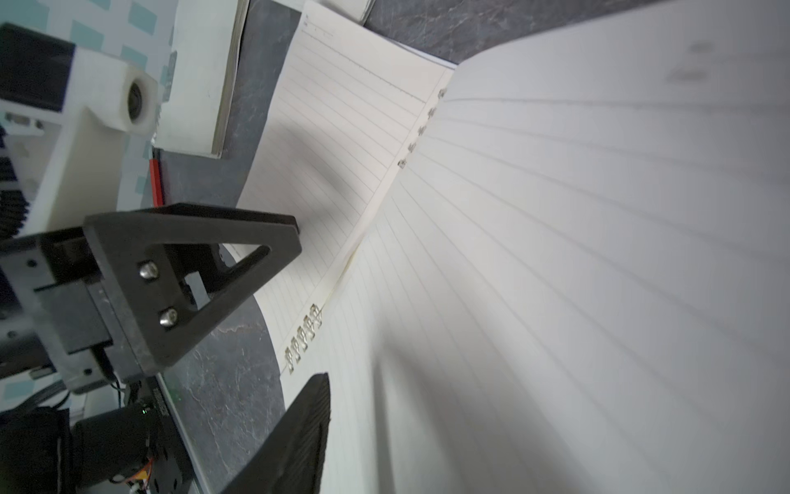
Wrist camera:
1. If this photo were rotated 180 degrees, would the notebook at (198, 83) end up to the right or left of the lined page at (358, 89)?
Right
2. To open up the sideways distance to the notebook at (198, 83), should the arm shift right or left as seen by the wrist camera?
Right
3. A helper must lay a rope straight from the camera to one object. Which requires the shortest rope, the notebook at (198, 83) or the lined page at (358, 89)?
The lined page
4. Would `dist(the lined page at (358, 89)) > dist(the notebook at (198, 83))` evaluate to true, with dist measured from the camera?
No
